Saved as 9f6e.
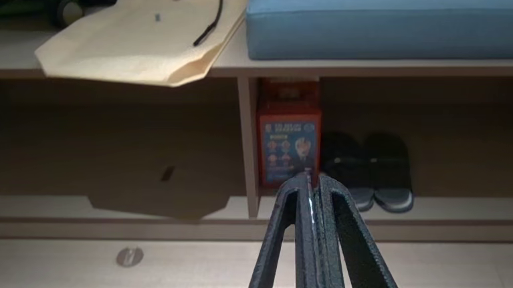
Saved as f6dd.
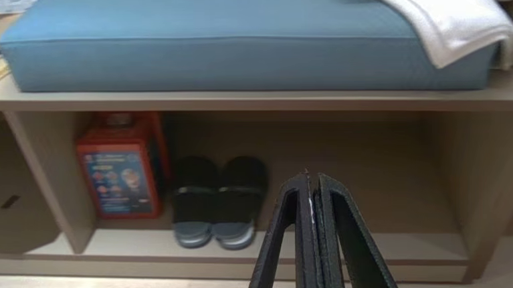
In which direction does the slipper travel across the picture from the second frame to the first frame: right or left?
right
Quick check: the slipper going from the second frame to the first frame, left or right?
right
